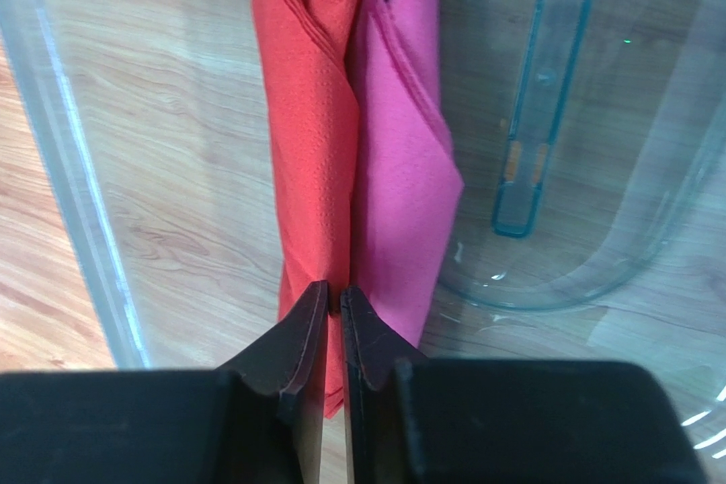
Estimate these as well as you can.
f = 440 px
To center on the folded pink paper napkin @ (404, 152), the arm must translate right.
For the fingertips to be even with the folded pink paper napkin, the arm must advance 18 mm.
